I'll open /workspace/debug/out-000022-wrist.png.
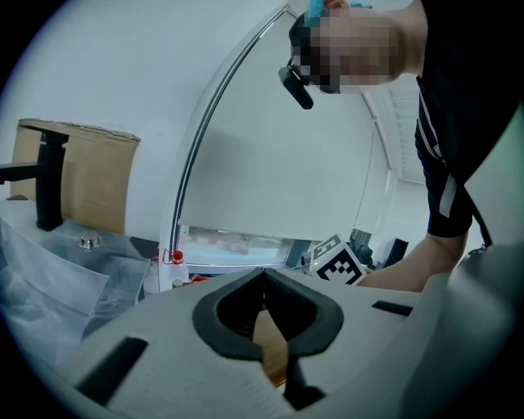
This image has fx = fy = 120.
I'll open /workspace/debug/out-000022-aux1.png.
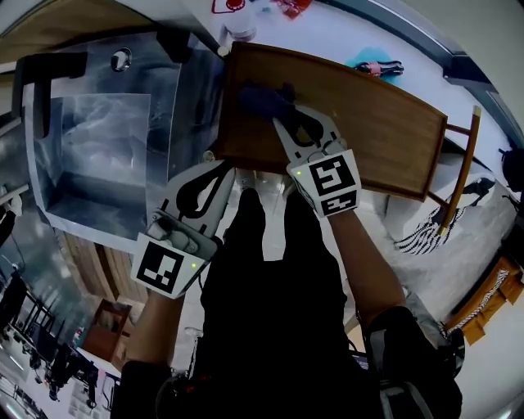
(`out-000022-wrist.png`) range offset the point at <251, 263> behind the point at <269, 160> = 12.9 in
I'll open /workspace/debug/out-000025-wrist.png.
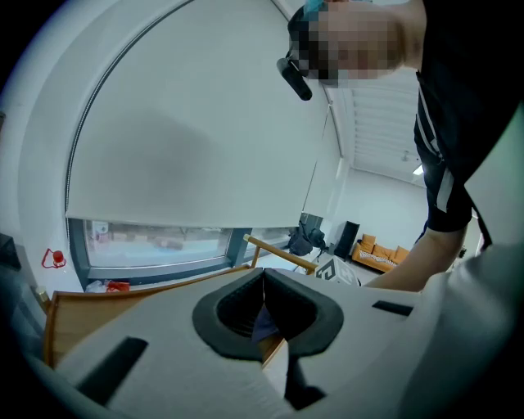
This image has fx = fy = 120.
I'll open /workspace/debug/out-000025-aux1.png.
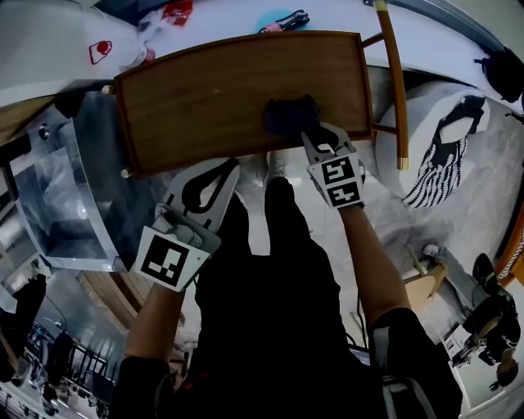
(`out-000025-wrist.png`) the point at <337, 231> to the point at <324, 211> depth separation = 32.0 in
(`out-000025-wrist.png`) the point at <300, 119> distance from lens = 36.1 in
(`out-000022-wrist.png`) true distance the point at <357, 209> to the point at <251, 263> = 53.6 in
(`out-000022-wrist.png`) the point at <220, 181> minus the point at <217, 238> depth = -16.3 in
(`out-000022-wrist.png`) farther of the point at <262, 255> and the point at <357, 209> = the point at <357, 209>
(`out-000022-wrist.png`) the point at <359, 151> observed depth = 42.8 in
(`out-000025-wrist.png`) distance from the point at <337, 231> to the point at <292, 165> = 127.7 in
